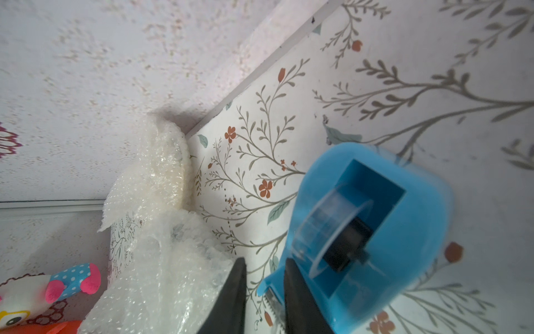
Question: How far is the blue plastic tape dispenser near (409, 231) laterally from where the fingertips are? Roughly is fine.
Answer: 0.05m to the right

Question: In the gripper's frame of reference, is the blue plastic tape dispenser near (409, 231) up or down from the jaws' axis, and how much? Roughly is fine.
Answer: 0.04m up

